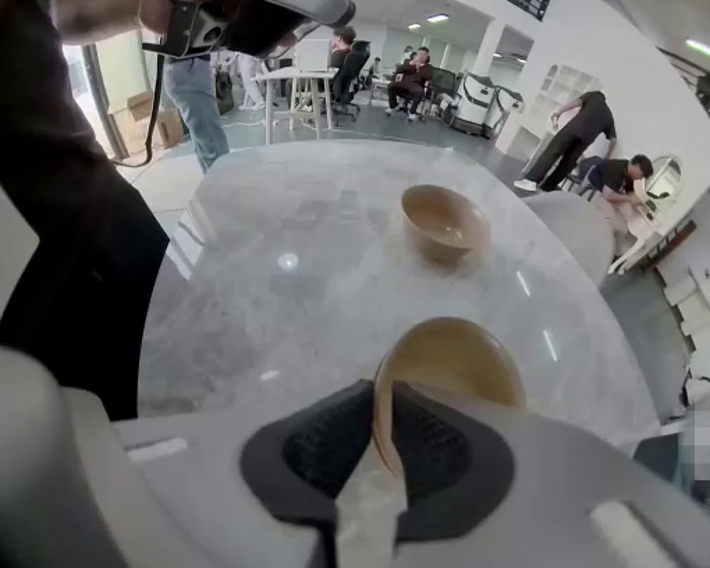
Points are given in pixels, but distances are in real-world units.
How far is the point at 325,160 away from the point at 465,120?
433.5cm

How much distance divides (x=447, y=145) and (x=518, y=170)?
130.7cm

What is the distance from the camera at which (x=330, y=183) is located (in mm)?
331

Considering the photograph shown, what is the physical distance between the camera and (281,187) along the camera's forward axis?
31.5 centimetres

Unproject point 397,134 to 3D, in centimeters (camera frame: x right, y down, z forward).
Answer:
(54.8, -209.5, 249.5)

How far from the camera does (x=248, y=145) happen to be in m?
1.99

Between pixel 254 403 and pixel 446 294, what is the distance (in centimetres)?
22.8

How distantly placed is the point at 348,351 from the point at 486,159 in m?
3.58

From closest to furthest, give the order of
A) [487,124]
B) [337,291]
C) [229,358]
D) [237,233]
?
[229,358], [337,291], [237,233], [487,124]

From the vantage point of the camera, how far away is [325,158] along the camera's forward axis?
0.38 meters

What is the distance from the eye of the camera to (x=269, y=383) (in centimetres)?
17.2

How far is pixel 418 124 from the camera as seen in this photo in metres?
2.91

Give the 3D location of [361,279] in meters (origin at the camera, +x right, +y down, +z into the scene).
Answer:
(0.007, -0.005, 0.237)

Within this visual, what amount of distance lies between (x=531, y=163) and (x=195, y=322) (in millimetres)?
4240

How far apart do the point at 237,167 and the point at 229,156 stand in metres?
0.07

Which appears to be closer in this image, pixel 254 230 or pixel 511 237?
pixel 254 230

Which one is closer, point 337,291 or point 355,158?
point 337,291

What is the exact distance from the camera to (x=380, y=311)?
0.716 ft

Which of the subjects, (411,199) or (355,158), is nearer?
(411,199)

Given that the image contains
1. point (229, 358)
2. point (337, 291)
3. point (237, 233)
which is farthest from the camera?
point (237, 233)

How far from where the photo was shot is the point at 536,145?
247.1cm

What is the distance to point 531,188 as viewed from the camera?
2.13 m

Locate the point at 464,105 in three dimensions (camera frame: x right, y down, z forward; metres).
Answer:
(1.875, -3.233, 2.719)
